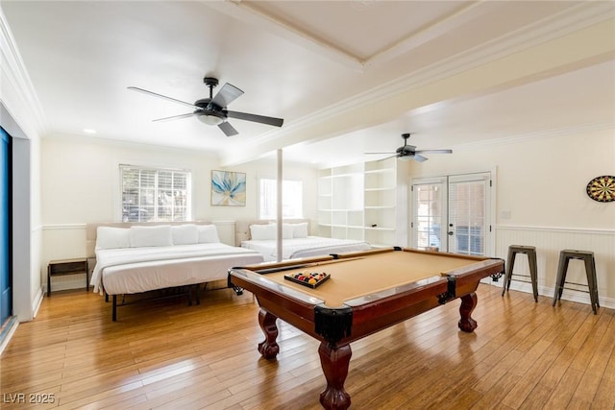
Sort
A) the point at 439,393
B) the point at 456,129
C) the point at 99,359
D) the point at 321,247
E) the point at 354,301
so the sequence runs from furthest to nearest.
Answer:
the point at 321,247 > the point at 456,129 > the point at 99,359 > the point at 439,393 > the point at 354,301

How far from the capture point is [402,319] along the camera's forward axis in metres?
2.18

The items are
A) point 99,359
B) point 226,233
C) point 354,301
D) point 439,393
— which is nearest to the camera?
point 354,301

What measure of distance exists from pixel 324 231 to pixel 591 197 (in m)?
5.30

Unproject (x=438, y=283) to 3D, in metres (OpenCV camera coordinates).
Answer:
(0.95, 0.57, 2.11)

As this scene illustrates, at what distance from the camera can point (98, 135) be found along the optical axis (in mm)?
4816

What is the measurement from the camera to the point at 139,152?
538cm

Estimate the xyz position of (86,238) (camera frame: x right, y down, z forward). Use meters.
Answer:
(-3.71, 0.56, 4.87)

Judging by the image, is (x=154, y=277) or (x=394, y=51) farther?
(x=154, y=277)

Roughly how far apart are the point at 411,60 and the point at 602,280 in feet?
13.7

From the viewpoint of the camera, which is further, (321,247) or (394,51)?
(321,247)

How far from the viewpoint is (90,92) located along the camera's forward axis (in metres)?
3.00

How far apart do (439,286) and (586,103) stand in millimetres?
2961

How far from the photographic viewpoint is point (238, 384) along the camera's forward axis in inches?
83.9

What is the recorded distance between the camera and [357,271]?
2.55 metres

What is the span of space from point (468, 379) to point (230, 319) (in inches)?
96.2

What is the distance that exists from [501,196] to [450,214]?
897 mm

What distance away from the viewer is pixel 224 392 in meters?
2.04

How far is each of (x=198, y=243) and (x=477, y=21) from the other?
512cm

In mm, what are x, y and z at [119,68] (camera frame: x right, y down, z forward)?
(-1598, -1161, 2471)

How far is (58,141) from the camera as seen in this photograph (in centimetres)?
470

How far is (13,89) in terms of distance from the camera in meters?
2.56

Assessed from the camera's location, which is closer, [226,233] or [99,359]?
[99,359]
